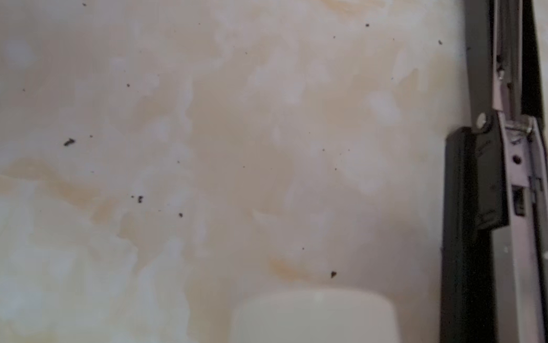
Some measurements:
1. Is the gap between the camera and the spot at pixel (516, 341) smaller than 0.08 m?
no
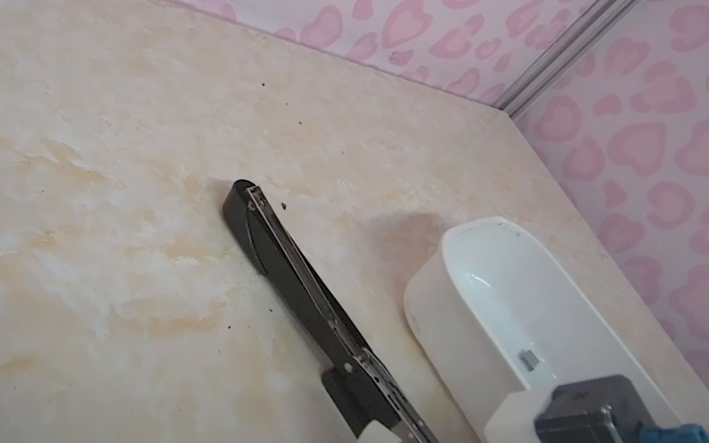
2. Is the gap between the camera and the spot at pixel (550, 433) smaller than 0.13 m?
no
